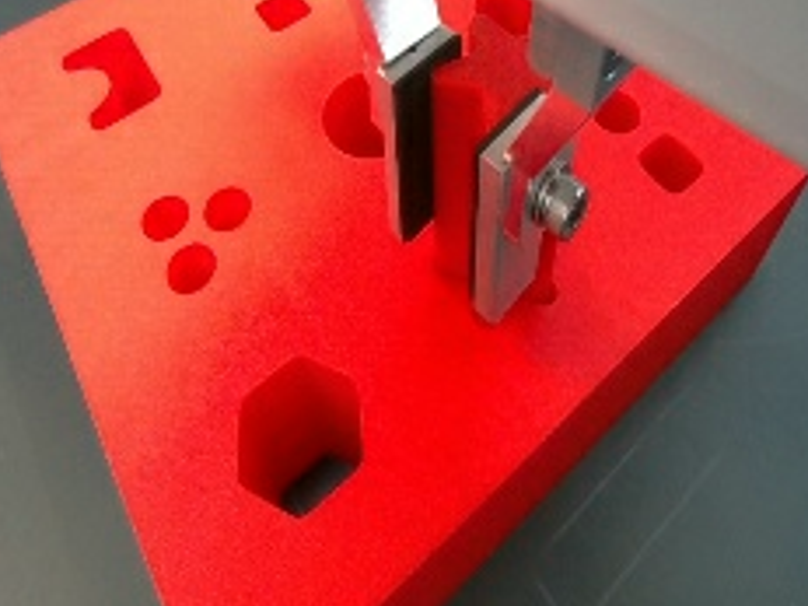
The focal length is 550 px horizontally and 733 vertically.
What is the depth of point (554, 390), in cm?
15.4
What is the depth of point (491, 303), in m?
0.145
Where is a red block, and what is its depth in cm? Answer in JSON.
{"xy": [236, 306], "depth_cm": 16.4}
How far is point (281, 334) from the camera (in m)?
0.160
